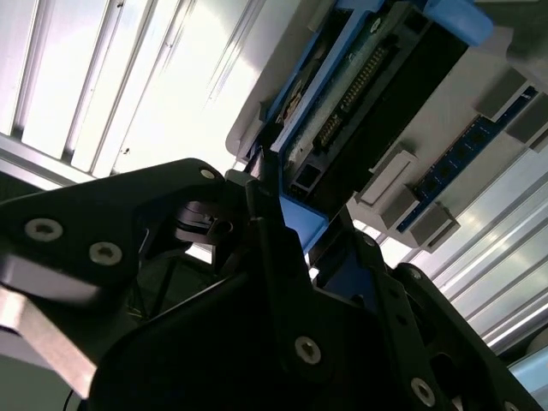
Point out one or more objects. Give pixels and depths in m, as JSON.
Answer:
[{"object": "tray", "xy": [390, 176], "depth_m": 0.272}, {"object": "disk", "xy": [364, 81], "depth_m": 0.116}]

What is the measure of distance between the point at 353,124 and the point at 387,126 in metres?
0.012

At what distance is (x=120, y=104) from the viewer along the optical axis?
0.258m

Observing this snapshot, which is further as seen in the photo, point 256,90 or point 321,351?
point 256,90

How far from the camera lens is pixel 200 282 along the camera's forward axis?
1.441 meters

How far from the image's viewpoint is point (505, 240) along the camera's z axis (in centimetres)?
32.6

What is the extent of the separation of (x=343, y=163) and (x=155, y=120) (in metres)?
0.191

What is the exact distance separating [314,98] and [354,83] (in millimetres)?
29

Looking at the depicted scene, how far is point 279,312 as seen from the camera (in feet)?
0.233

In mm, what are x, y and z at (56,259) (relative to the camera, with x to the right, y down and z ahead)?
(-41, 11, 63)

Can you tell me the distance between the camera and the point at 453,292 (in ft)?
1.189

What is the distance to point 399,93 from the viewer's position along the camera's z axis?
11.1cm

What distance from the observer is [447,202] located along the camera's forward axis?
0.969 ft

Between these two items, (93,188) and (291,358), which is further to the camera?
(93,188)

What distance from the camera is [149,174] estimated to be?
0.098 meters

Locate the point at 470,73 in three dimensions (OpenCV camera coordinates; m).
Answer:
(0.140, -0.092, 0.238)

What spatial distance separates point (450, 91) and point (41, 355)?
274mm

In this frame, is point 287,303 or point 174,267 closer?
point 287,303
